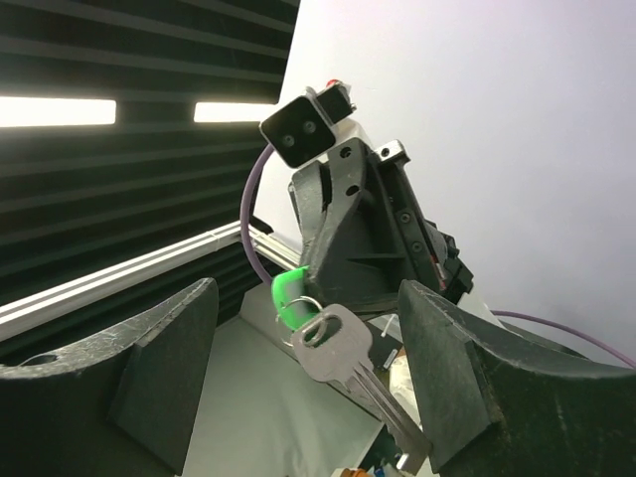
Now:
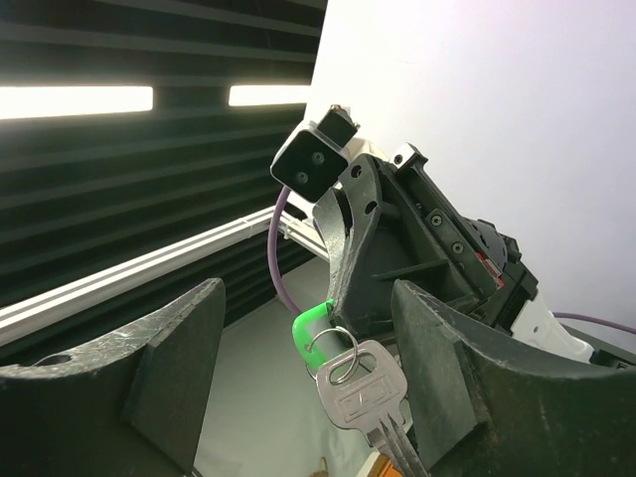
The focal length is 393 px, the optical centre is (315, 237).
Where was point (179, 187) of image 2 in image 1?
[141, 202]
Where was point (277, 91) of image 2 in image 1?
[242, 109]
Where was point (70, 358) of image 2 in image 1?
on the gripper
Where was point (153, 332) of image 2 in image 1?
on the gripper
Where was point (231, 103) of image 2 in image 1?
[196, 120]
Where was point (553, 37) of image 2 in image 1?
[494, 70]
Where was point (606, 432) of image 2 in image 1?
on the gripper
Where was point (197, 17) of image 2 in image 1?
[163, 34]
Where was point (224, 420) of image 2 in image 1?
hidden
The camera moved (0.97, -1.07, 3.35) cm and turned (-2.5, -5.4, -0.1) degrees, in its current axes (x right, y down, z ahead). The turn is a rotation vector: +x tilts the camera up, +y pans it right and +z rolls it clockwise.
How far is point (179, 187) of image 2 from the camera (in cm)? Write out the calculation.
In image 1: (141, 202)
Lens distortion: small
Corrected for the turn = (141, 202) rotated by (2.5, 5.4, 0.1) degrees = (183, 186)
Parallax in x = 183 − 179 = 4 px, too small to triangulate
Depth ≈ 247.3 cm
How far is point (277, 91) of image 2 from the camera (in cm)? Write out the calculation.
In image 1: (242, 109)
Lens distortion: small
Corrected for the turn = (242, 109) rotated by (2.5, 5.4, 0.1) degrees = (279, 91)
Parallax in x = 279 − 277 = 2 px, too small to triangulate
Depth ≈ 251.1 cm
